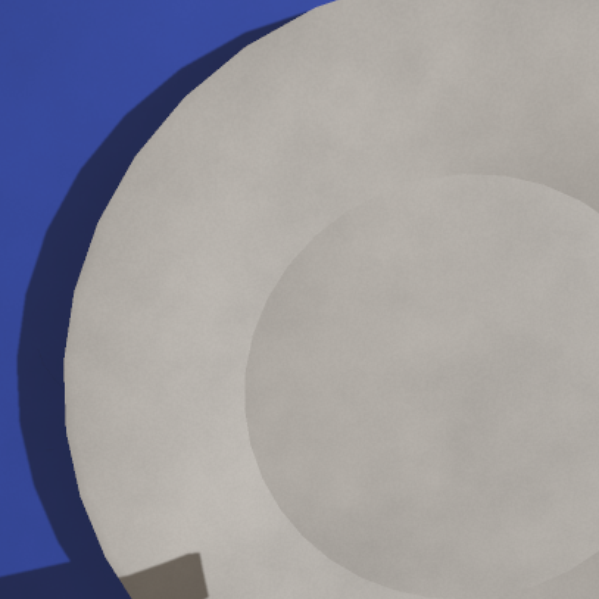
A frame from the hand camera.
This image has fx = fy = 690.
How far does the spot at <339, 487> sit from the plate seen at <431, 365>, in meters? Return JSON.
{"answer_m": 0.051}
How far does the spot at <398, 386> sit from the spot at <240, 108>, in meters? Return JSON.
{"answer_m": 0.098}
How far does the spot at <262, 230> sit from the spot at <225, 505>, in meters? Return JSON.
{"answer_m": 0.091}
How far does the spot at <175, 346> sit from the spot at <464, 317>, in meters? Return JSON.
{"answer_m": 0.091}
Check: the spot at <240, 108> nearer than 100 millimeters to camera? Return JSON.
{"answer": false}
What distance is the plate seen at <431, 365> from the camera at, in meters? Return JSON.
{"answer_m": 0.220}
